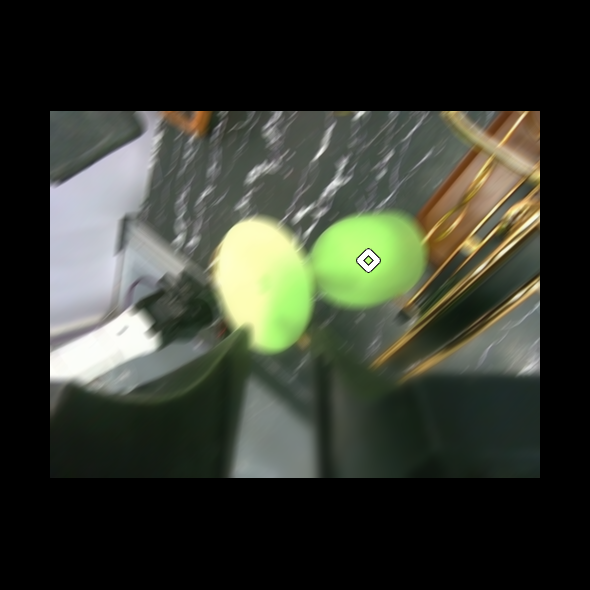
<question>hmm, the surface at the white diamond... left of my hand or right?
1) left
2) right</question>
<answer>2)</answer>
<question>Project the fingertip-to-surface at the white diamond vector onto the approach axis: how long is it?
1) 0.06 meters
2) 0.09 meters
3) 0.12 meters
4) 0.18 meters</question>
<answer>2)</answer>
